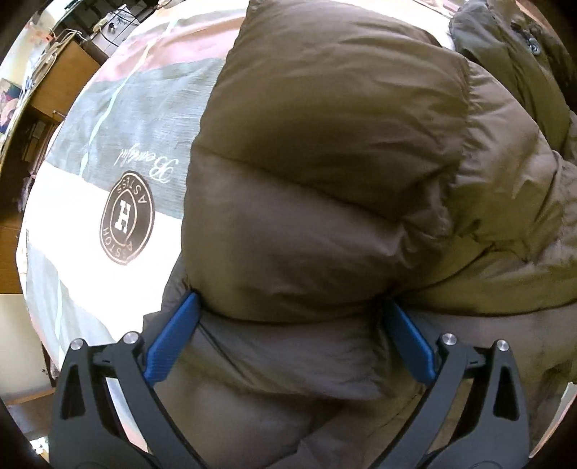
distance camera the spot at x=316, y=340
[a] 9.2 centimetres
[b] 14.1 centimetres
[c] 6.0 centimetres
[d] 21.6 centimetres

[a]

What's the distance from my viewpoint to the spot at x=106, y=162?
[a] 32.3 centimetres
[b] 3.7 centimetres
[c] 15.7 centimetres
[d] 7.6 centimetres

[c]

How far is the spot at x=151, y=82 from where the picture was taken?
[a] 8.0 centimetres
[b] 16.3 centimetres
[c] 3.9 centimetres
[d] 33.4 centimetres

[b]

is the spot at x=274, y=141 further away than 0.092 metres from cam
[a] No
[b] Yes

[a]

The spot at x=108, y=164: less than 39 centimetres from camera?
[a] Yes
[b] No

[a]

